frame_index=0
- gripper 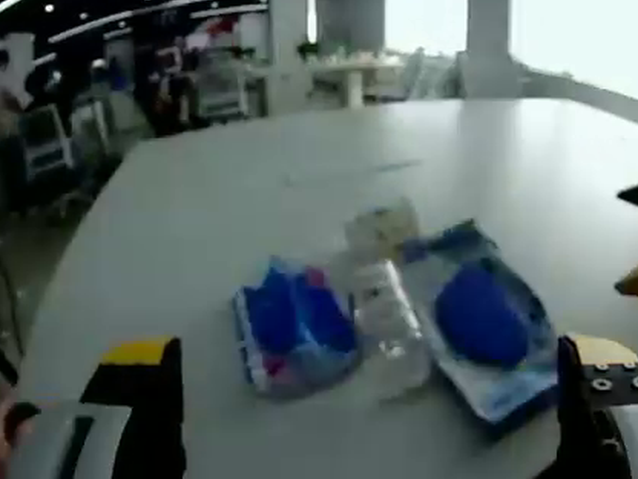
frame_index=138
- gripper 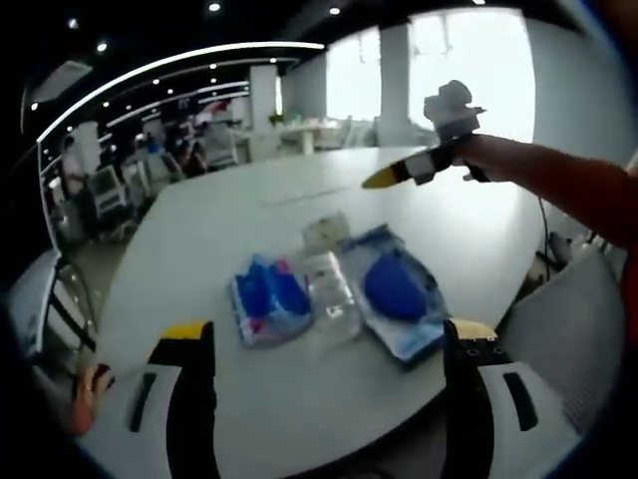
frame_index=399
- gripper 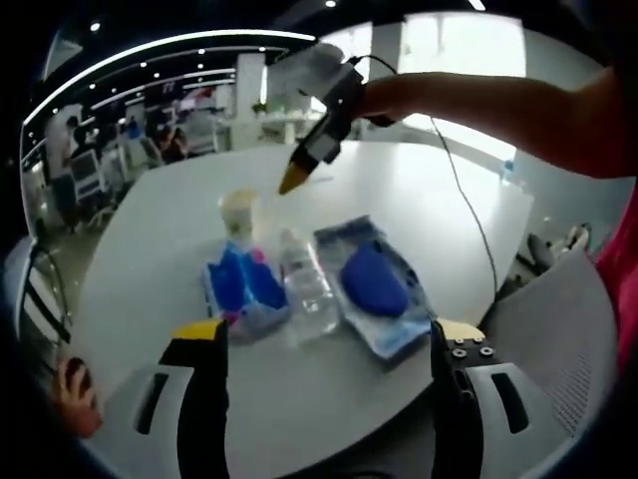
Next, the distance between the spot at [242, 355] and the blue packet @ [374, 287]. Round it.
18 centimeters
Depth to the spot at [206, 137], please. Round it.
240 centimeters
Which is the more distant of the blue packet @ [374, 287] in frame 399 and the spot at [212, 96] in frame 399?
the spot at [212, 96] in frame 399
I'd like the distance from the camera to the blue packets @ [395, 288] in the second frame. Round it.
28 centimeters
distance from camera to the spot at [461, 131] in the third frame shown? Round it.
183 centimeters
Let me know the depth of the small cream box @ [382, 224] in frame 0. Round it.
37 centimeters
